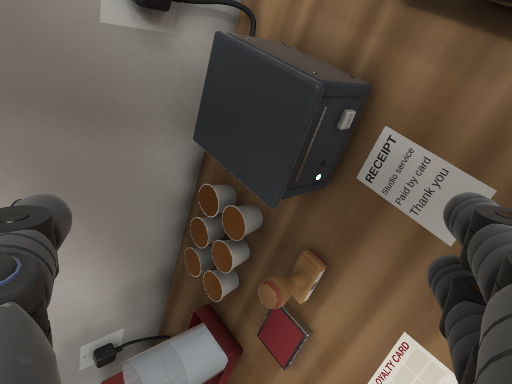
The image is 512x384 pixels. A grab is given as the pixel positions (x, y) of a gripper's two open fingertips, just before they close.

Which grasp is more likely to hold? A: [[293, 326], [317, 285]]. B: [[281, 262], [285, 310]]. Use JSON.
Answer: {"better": "B", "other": "misses"}

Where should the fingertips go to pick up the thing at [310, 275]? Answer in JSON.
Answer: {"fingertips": [[268, 272], [300, 306]]}

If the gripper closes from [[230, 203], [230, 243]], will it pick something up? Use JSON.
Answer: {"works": false, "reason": "misses"}

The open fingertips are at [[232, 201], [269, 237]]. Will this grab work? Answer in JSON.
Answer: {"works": false, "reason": "blocked"}

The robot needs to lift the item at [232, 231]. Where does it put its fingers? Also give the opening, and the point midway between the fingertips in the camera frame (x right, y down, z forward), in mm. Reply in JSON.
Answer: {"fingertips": [[242, 194], [257, 243]], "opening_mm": 67, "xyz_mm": [-8, 35, 450]}

